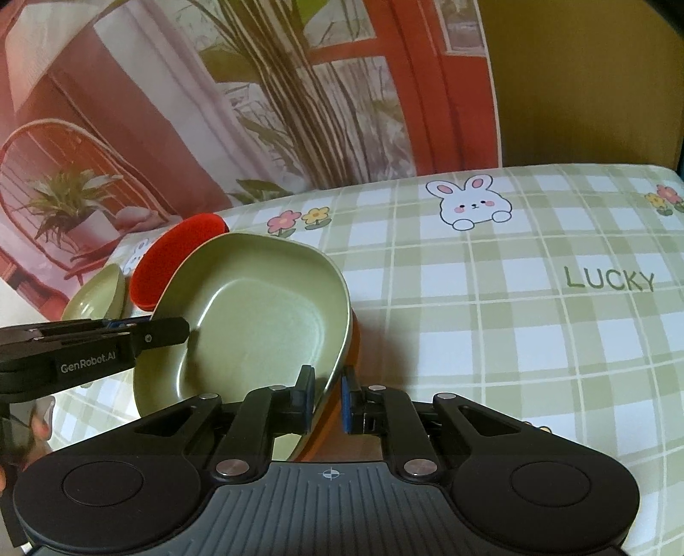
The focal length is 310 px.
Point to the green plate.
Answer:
(265, 317)

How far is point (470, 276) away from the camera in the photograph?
0.749 feet

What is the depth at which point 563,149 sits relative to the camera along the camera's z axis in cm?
27.7

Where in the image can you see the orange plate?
(355,338)

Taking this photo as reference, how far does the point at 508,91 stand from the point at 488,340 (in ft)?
0.877

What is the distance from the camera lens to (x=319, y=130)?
349 millimetres

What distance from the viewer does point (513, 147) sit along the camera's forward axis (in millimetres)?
297

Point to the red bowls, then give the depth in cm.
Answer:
(171, 252), 32.0 cm

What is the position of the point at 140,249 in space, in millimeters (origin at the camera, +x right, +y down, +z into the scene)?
(-305, -86, 466)

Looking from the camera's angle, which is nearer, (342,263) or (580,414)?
(580,414)

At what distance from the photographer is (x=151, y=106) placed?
0.315 m

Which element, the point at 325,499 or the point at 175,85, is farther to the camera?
the point at 175,85

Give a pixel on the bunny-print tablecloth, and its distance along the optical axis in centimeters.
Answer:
(513,342), 18.5 centimeters

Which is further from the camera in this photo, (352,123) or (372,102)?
(352,123)

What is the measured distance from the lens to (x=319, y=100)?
0.311m

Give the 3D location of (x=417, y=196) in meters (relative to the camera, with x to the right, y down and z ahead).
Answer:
(0.094, -0.108, 0.311)

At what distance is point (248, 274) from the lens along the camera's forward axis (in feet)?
0.675

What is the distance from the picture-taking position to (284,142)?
1.211ft

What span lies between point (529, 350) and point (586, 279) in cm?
8.2

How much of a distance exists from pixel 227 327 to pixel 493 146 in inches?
13.35

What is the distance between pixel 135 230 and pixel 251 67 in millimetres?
413
